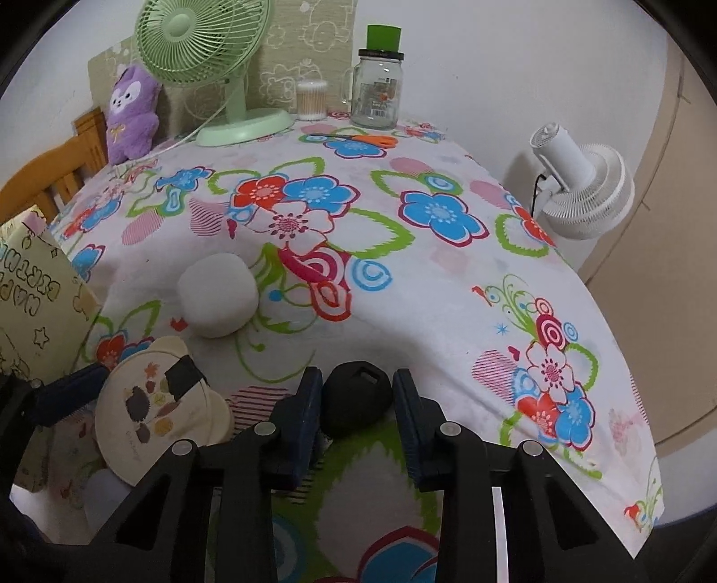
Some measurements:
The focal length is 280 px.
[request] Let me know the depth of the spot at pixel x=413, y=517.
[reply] The camera is 9.0 centimetres from the spot at pixel x=413, y=517.
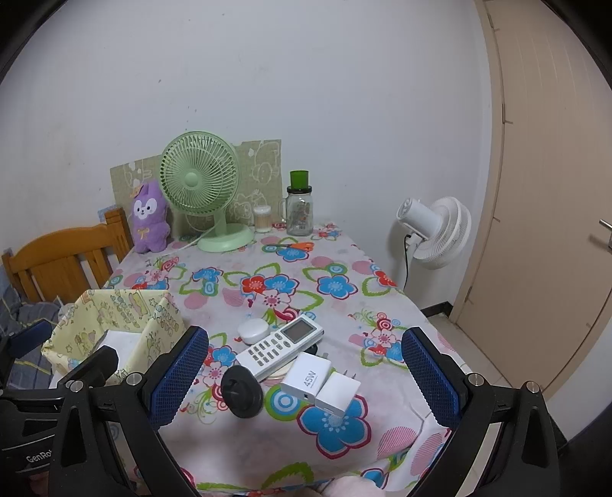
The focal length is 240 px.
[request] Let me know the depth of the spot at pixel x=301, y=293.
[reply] The camera is 45.0 centimetres from the spot at pixel x=301, y=293.
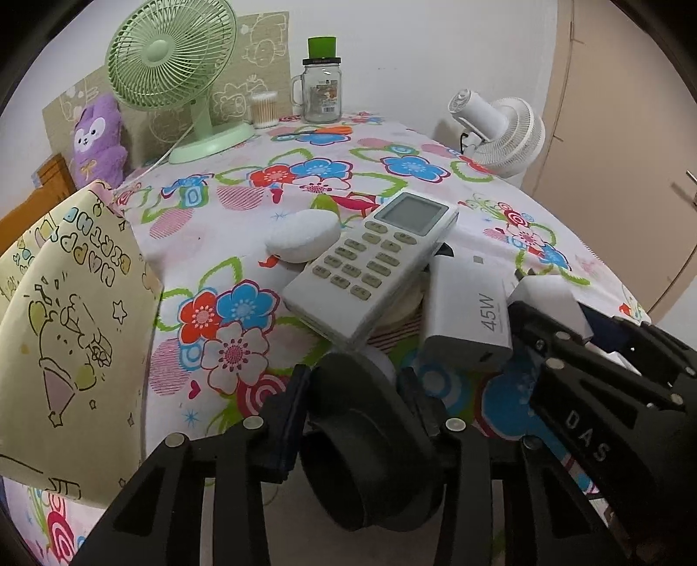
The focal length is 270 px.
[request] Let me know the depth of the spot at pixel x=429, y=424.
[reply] The camera is 7.7 centimetres from the spot at pixel x=429, y=424.
